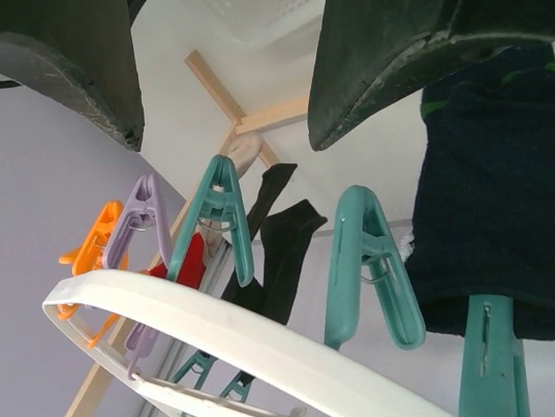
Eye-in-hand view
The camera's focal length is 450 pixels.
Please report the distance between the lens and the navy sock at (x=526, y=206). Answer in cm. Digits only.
21.4
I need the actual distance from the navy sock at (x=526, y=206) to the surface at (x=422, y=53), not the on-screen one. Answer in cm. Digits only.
16.6
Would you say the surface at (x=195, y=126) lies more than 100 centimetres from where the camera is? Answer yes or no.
No.
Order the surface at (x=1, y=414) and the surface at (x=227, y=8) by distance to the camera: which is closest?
surface at (x=227, y=8)
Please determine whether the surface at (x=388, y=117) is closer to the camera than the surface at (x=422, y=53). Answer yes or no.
No.
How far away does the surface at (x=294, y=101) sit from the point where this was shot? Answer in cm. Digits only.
67.1
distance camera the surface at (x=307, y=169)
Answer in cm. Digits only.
78.7
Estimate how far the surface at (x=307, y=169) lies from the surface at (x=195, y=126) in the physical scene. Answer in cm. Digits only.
21.3
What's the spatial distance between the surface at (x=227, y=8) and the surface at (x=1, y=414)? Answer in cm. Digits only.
72.2
